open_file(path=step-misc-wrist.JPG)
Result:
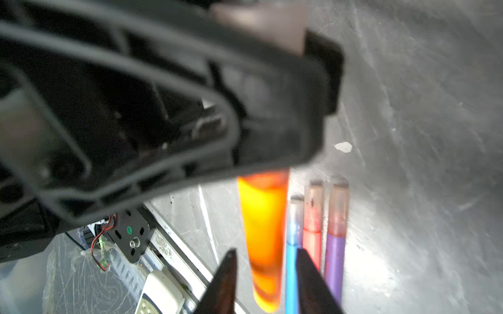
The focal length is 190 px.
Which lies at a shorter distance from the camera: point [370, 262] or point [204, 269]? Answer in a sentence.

Point [370, 262] is closest.

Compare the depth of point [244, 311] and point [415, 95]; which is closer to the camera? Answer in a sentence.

Point [415, 95] is nearer the lens.

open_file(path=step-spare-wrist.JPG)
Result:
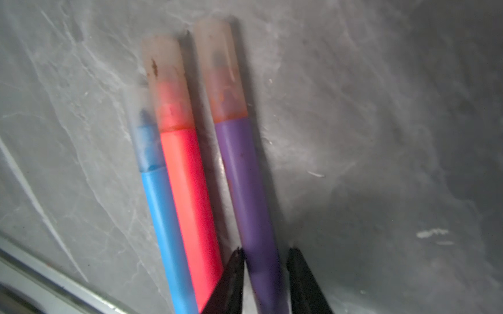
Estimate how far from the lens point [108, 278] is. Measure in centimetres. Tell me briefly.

13.4cm.

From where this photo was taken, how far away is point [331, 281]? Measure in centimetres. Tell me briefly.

9.5cm, roughly.

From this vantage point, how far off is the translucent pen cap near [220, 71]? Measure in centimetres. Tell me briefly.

Estimated at 7.7cm.

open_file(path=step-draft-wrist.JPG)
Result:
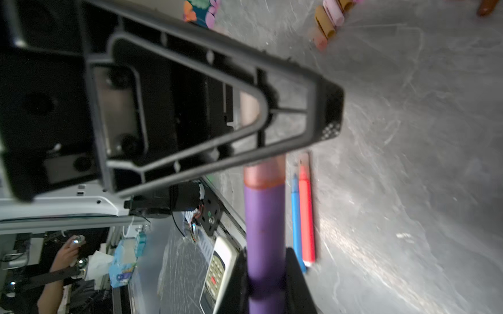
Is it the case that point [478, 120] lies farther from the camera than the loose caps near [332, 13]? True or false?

False.

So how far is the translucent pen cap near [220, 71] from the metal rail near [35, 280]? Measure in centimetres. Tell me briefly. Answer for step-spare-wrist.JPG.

About 19.3cm, straight-line.

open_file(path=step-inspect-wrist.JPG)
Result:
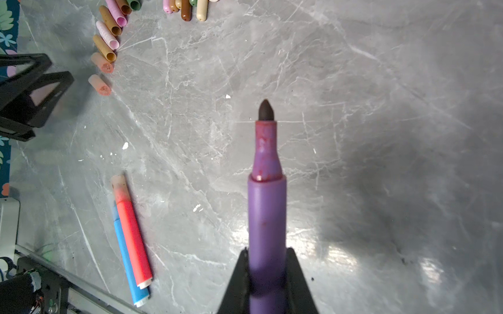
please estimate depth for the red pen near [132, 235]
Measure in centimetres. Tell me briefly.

Roughly 24.8cm.

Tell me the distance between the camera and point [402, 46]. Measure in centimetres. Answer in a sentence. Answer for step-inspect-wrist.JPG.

It's about 12.1cm away.

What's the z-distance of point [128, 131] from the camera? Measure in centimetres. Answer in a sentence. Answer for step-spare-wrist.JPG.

Its depth is about 10.7cm.

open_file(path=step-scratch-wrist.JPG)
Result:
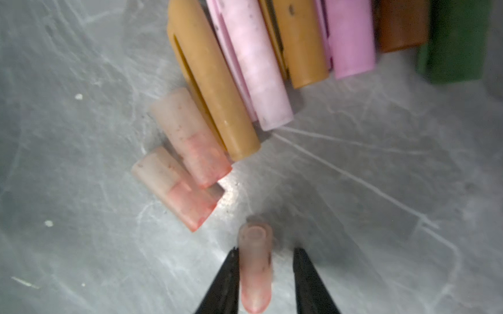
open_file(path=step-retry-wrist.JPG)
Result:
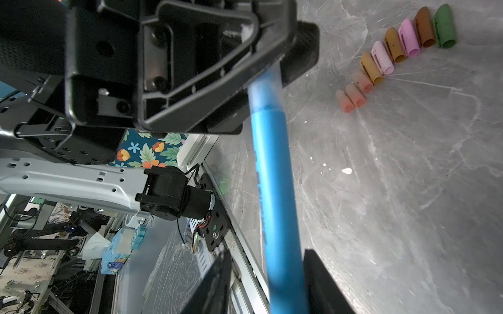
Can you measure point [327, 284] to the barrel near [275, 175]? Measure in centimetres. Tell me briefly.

Roughly 4.1cm in a straight line.

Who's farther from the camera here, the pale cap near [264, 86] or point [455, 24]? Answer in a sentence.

Point [455, 24] is the farther one.

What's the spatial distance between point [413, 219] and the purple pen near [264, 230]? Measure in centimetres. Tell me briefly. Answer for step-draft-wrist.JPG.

approx 18.8cm

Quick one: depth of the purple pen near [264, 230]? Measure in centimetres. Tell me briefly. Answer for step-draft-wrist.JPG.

Depth: 6.6cm.

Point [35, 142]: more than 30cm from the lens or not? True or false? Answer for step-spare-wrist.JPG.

False.

